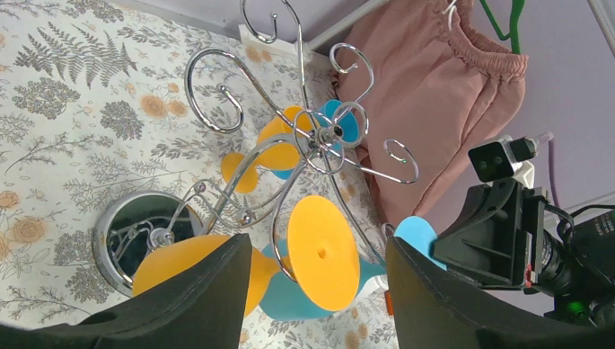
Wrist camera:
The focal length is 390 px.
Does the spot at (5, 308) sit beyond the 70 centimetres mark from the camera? Nope.
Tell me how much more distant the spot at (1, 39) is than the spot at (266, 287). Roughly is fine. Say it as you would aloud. Twenty-one centimetres.
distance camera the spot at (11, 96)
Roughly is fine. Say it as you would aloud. Forty-eight centimetres.
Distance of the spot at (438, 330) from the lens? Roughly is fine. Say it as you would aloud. Eight centimetres.
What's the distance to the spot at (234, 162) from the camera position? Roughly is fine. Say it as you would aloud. Sixty-eight centimetres.
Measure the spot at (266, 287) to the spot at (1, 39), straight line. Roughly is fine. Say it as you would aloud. Forty-seven centimetres.
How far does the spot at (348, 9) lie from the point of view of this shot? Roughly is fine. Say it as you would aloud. Eighty-nine centimetres.
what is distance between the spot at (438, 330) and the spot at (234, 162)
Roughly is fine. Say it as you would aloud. Sixty-two centimetres.
